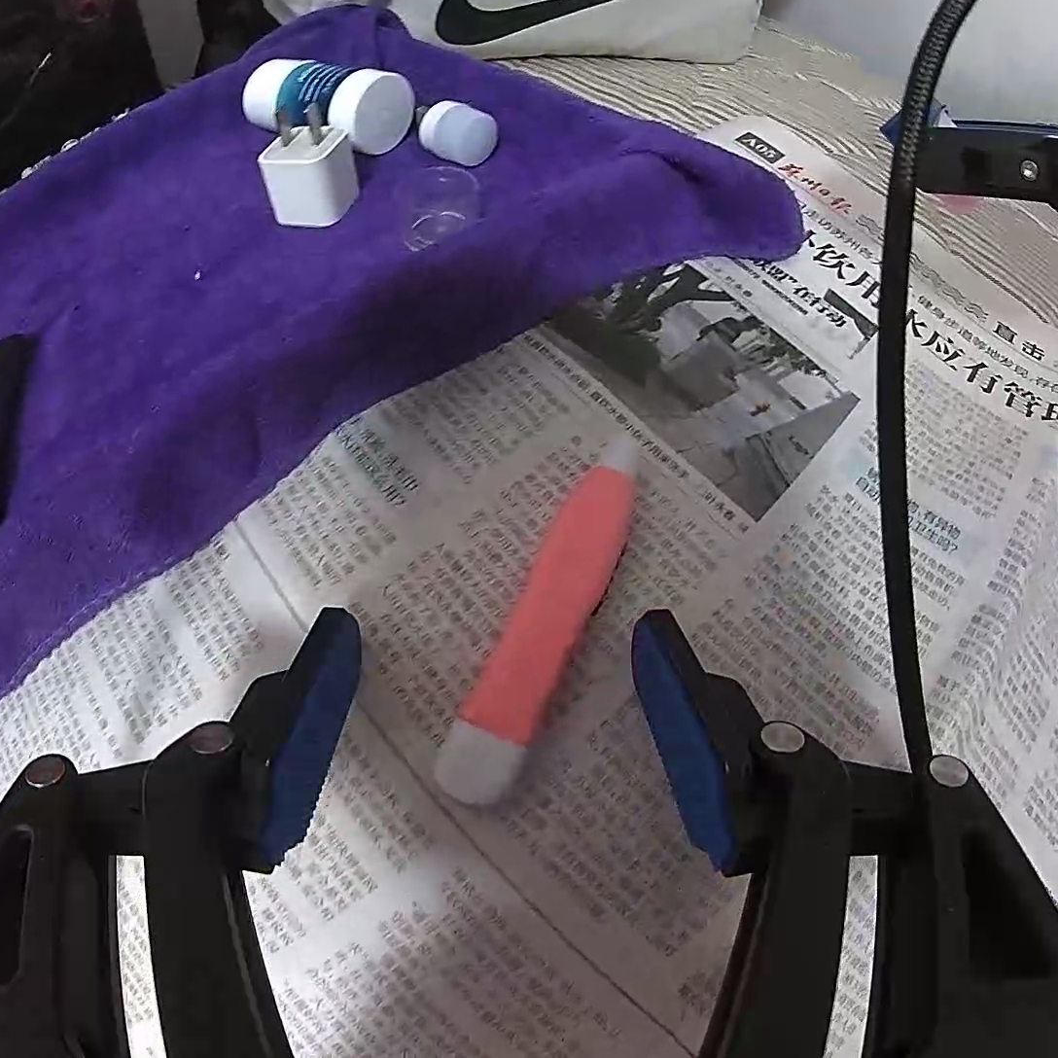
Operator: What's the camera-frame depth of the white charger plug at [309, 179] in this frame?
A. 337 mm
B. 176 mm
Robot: B. 176 mm
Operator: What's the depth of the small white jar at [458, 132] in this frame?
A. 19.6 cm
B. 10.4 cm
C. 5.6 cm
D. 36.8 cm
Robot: A. 19.6 cm
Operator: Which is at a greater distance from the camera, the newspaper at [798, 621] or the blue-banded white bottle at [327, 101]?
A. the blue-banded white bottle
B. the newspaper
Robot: A. the blue-banded white bottle
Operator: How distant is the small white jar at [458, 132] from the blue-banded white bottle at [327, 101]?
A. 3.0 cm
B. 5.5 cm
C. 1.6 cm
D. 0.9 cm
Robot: B. 5.5 cm
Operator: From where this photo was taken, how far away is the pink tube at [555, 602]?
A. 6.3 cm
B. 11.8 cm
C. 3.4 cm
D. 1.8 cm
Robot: B. 11.8 cm
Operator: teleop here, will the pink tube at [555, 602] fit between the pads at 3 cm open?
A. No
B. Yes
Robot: B. Yes
